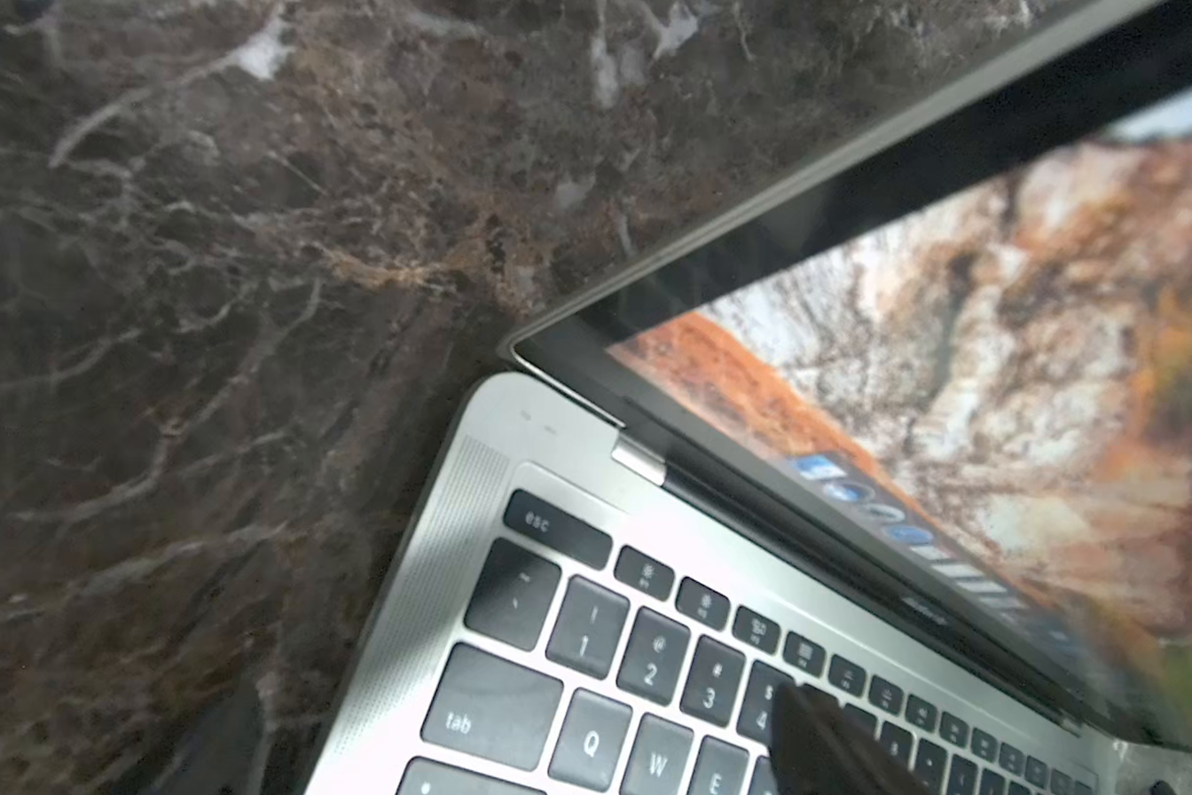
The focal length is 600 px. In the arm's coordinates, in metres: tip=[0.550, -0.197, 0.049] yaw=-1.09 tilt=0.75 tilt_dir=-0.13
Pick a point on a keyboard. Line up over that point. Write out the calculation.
Keyboard: at (604, 657)
Where the gripper would land: (475, 679)
Error right in the picture: about 0.028 m
Error up in the picture: about -0.001 m
Picture right, in the arm's axes = (cos(yaw), sin(yaw)) = (cos(-1.09), sin(-1.09)) = (0.462, -0.887)
Picture up, in the arm's axes = (-sin(yaw), cos(yaw)) = (0.887, 0.462)
Move = error right * picture right + error up * picture up = 0.028 * (0.462, -0.887) + (-0.001) * (0.887, 0.462) = (0.012, -0.025) m
Target = tip + move = (0.550, -0.197) + (0.012, -0.025) = (0.562, -0.222) m
Length of the move = sqrt(0.012^2 + (-0.025)^2) = 0.028 m
Lined up to begin with (within 0.02 m)? 0.028 >= 0.02, so no
